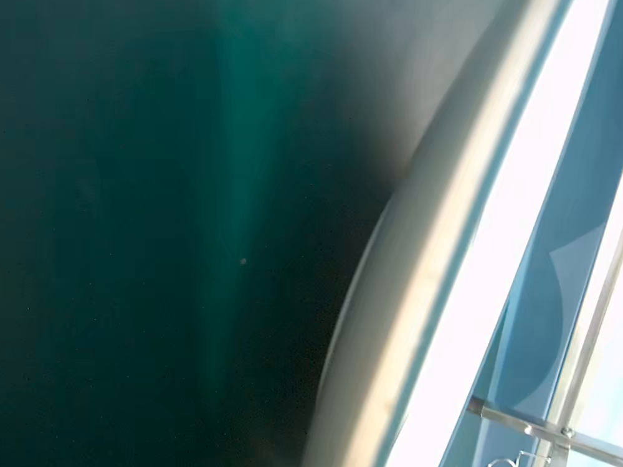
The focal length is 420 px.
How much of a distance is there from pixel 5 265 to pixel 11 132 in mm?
14

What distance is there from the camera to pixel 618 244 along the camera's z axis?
37.5 centimetres

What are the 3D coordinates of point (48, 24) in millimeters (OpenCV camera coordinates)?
(-29, -21, 47)

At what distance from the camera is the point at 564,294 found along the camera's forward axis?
0.405 m

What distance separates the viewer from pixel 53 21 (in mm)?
47

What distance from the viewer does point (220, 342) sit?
0.257ft

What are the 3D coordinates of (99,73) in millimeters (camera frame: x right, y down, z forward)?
(-26, -18, 52)

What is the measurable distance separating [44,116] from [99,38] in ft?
0.037

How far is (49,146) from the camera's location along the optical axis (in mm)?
49

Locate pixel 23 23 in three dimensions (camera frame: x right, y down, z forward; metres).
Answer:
(-0.030, -0.020, 0.045)

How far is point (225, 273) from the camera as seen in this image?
0.076 meters

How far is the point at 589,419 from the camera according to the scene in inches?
18.60

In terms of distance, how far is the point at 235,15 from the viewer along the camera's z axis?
0.223 feet

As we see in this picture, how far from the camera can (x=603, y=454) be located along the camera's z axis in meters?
0.332

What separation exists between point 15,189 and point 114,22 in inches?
0.88
